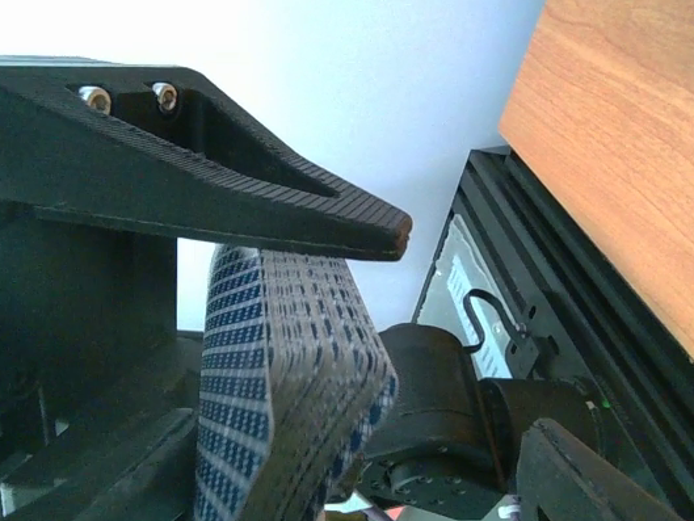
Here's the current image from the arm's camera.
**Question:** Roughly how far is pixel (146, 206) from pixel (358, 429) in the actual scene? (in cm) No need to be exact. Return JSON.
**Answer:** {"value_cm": 5}

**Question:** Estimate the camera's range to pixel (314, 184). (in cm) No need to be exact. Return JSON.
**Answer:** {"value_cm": 11}

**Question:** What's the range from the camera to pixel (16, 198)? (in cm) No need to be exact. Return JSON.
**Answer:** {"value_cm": 9}

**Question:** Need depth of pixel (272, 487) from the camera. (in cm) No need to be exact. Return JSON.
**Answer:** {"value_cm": 6}

